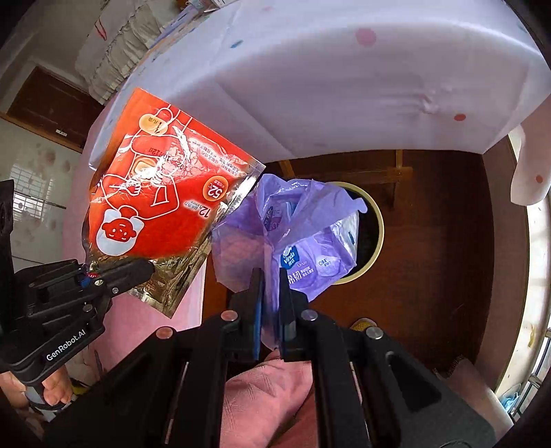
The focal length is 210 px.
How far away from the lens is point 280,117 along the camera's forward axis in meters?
0.141

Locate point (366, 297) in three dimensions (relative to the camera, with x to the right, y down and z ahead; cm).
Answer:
(34.0, 27.8, 63.6)

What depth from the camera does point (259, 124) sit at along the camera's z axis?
0.497 feet

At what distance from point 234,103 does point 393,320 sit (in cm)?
76.2

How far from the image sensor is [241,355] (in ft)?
0.205

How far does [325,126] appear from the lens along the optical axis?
0.466 feet

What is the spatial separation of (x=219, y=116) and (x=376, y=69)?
11.8 centimetres

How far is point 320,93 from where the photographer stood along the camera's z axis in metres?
0.115

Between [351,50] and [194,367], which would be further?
[351,50]

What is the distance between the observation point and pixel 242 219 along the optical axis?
0.473 ft

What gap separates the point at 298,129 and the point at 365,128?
0.051 metres

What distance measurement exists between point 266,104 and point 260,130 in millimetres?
28

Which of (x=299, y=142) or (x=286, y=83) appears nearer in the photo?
(x=286, y=83)

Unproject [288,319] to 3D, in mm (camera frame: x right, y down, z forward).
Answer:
(8, 40, 76)

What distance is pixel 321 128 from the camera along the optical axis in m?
0.145

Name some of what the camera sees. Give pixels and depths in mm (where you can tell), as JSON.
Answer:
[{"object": "dark wood floor", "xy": [430, 258], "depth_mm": 545}, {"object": "round bin", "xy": [373, 227]}, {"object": "pouch", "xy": [161, 196]}, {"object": "crumpled purple wrapper", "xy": [310, 248]}]

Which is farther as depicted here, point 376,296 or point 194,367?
point 376,296

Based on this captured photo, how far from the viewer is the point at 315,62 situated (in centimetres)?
9.8
